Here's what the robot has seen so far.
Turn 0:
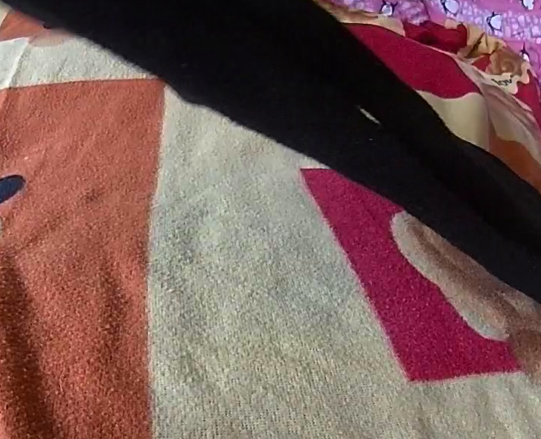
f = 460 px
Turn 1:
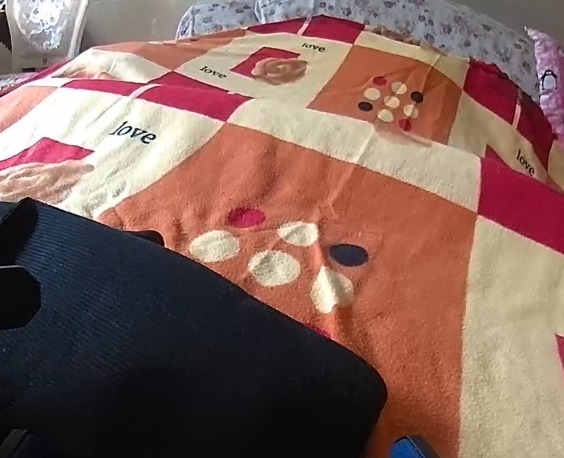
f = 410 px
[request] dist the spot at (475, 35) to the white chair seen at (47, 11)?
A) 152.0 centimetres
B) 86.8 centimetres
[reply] A
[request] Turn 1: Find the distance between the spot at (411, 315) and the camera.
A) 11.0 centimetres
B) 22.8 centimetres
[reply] B
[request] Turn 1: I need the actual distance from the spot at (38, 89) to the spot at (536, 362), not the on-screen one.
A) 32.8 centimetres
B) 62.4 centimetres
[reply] B
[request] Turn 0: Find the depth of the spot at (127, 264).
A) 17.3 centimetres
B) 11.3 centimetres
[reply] A
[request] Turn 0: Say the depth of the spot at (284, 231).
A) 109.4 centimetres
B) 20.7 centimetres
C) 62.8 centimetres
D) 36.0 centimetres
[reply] B
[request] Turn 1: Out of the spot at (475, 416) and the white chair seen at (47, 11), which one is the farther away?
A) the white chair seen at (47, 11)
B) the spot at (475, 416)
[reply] A
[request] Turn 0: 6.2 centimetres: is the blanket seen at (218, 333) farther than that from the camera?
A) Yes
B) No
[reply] A
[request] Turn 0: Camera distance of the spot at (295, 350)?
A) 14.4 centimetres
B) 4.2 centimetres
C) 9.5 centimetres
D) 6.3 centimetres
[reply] A
